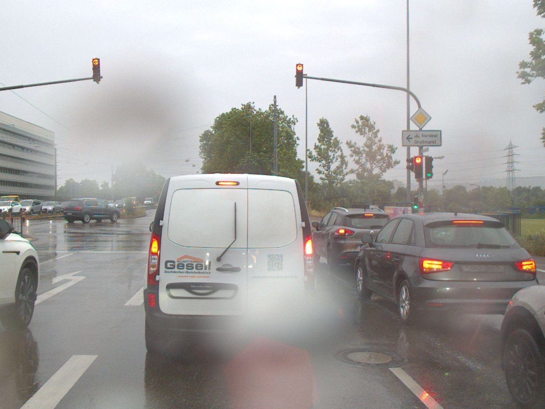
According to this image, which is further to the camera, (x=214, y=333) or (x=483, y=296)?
(x=483, y=296)

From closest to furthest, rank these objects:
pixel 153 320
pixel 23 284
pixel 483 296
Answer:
pixel 153 320 < pixel 23 284 < pixel 483 296

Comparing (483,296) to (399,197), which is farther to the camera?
(399,197)

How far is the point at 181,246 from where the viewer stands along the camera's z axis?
5735mm

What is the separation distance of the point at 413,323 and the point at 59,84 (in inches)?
736

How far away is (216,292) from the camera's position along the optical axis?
577 centimetres

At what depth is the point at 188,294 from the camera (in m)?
5.74

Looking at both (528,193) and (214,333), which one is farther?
(528,193)

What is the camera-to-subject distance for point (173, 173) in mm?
5723

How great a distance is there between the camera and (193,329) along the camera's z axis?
5.60 metres

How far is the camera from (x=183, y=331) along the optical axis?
5582 millimetres

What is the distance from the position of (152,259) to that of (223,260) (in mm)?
695

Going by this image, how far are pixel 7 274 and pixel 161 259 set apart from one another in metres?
1.82

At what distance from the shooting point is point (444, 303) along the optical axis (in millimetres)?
7321

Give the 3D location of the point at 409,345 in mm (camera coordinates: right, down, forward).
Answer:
(1692, 1658, 7502)

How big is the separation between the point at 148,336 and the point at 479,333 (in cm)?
400

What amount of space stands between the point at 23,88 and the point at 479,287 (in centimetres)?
1988

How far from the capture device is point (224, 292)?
5677 mm

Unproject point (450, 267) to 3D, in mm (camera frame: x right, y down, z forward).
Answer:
(2171, 730, 7451)

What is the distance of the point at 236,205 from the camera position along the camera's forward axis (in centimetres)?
578

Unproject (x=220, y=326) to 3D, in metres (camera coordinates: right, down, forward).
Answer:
(-0.49, 1.10, 5.65)

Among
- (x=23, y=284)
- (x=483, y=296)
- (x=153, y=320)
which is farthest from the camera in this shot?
(x=483, y=296)

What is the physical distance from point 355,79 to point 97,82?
9.87 metres
